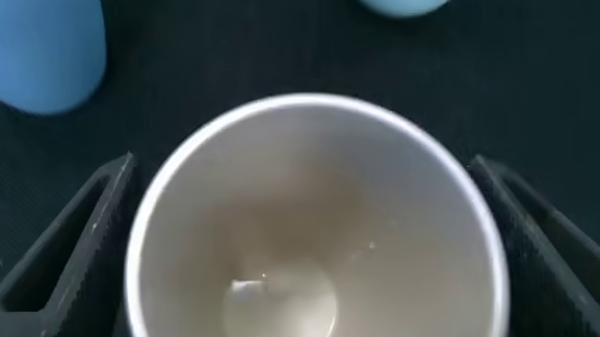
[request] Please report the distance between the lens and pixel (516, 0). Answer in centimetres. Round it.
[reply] About 26 cm from the camera.
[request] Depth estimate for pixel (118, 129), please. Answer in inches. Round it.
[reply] Roughly 8 in from the viewpoint.
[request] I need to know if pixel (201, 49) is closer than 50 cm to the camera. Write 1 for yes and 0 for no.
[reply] 1
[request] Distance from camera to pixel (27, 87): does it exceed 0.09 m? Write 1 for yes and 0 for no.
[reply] 1
